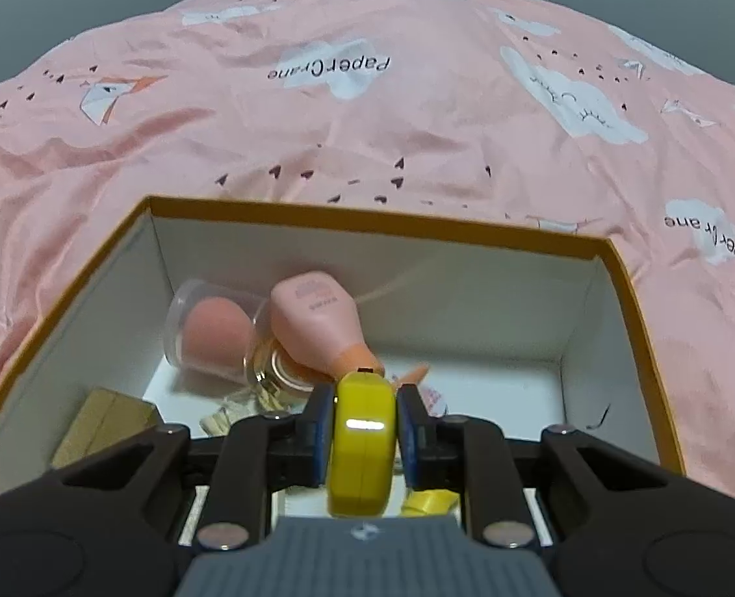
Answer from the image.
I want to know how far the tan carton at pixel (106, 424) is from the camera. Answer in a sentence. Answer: The tan carton at pixel (106, 424) sits about 22.7 cm away.
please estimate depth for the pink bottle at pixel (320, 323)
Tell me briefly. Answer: 27.8 cm.
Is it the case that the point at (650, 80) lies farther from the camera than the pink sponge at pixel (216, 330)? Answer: yes
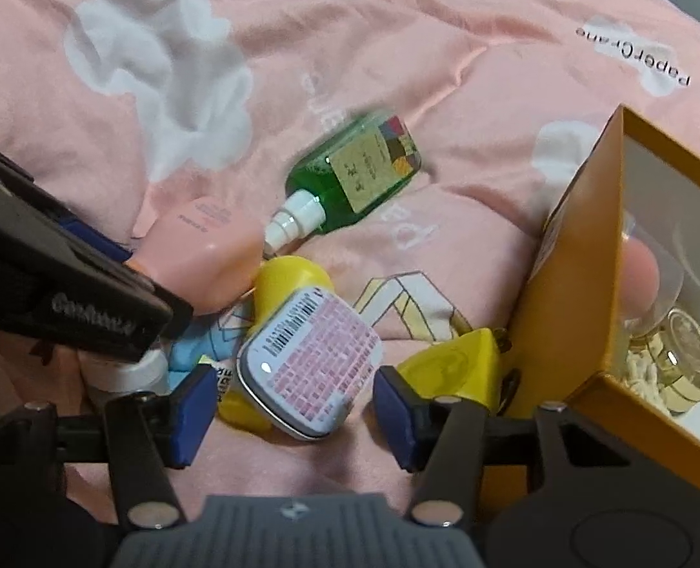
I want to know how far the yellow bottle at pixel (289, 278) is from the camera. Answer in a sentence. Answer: The yellow bottle at pixel (289, 278) sits about 21.9 cm away.
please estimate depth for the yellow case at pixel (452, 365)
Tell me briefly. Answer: 18.7 cm.
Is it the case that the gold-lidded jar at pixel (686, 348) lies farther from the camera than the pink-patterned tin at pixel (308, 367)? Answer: yes
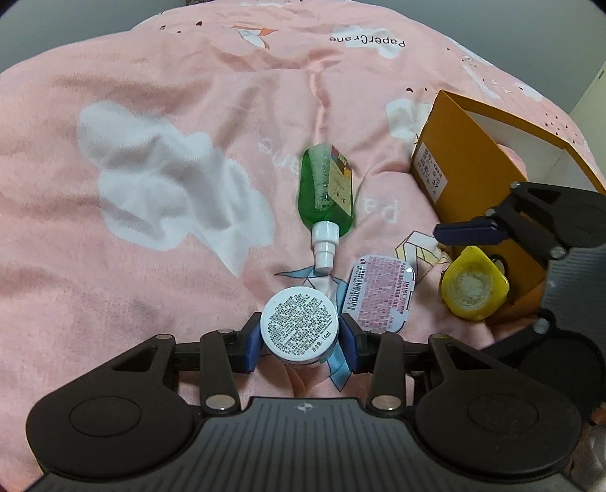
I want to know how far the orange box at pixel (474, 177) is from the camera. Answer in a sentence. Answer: The orange box at pixel (474, 177) sits about 21.2 cm away.
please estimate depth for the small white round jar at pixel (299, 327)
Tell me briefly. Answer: 13.1 cm.
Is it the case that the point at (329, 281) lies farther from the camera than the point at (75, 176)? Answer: yes
